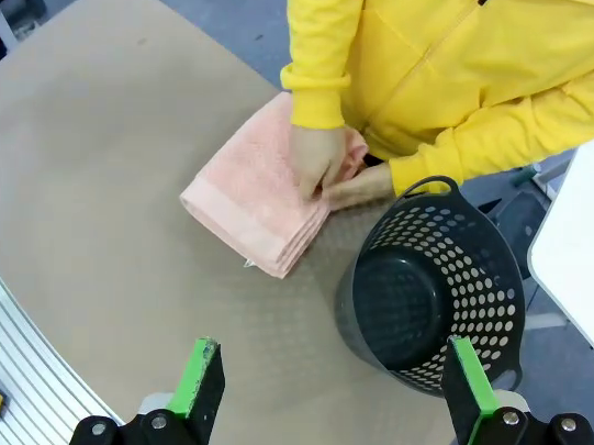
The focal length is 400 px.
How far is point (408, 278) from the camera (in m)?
0.664
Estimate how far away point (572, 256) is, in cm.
76.8
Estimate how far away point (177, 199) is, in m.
0.622
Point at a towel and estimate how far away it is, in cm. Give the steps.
Position in the image: (254, 189)
Edges: (225, 143), (324, 222)
Size in the image = sqrt((324 - 225)^2 + (222 - 143)^2) = 127 px
Real size: about 19.5 cm
Distance from the camera = focal length * real size / size in the image = 400 * 19.5 / 127 = 61.4 cm
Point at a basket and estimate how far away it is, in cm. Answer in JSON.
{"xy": [433, 293], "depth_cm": 65.8}
